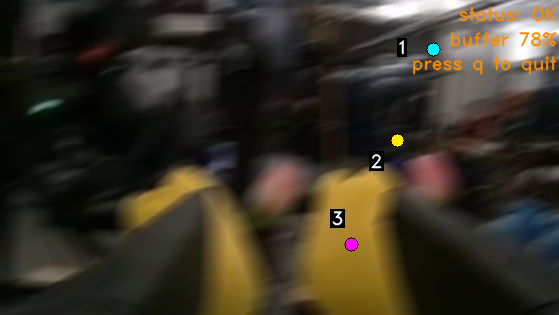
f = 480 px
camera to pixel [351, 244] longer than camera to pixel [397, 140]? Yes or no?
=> No
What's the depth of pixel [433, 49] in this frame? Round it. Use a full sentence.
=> In camera coordinates, pixel [433, 49] has a depth of 5.5 m.
